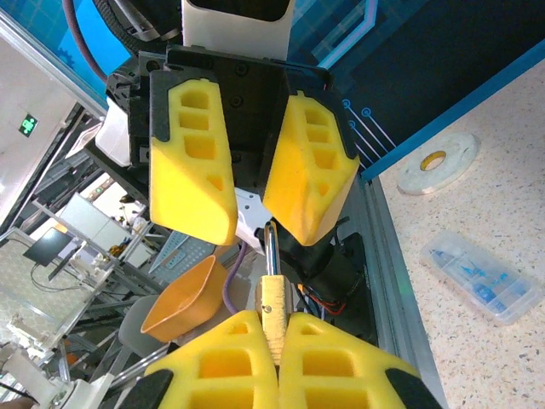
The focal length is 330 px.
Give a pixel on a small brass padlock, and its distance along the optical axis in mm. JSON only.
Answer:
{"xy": [272, 305], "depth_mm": 90}

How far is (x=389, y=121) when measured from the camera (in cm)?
64.6

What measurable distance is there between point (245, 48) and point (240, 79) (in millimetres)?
17

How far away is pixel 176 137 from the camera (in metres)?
0.109

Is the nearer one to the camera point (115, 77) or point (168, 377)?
point (168, 377)

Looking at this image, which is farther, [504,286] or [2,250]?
[2,250]

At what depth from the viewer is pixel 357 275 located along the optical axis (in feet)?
1.446

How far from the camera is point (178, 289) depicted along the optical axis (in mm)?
876

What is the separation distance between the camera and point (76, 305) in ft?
9.837

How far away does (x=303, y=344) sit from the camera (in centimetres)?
7.2

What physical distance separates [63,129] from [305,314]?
5.752 meters

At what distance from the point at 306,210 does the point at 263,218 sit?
292 millimetres

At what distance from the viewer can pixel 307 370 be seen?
0.073 metres

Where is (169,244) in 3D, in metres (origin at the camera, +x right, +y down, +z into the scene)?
(-0.333, 0.118, 1.060)

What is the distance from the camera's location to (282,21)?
146 mm

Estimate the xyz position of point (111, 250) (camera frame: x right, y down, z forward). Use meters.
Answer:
(-1.761, 0.468, 3.611)

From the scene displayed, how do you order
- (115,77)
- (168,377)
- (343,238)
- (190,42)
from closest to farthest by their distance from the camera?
1. (168,377)
2. (190,42)
3. (115,77)
4. (343,238)

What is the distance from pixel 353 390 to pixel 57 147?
229.70 inches
